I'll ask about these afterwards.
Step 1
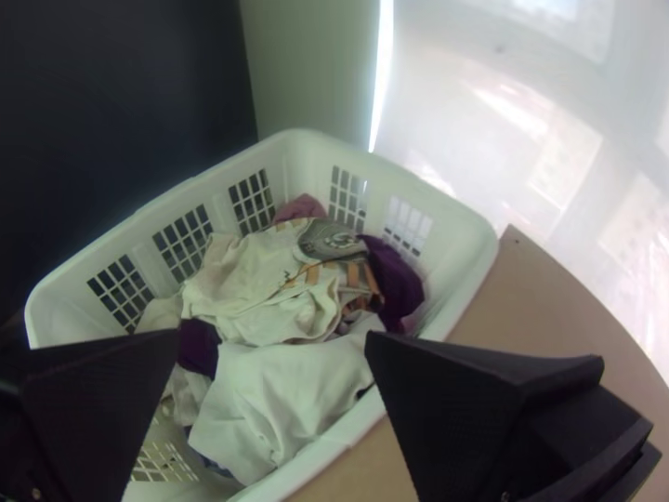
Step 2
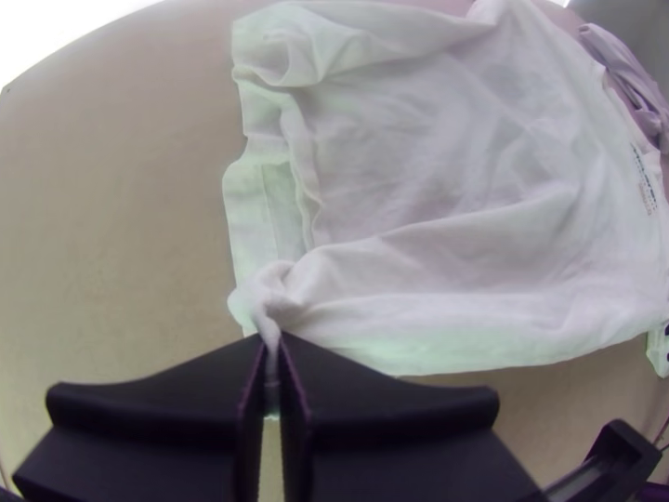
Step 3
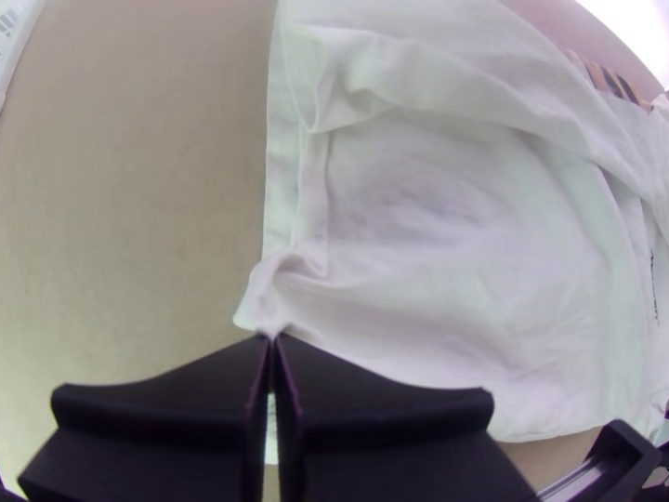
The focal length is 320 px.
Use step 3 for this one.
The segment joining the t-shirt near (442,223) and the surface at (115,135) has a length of 7.9 in.
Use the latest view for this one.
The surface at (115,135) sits 6.0 in from the camera.
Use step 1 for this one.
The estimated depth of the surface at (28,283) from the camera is 25.2 in.
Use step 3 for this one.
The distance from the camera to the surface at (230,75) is 6.5 in.
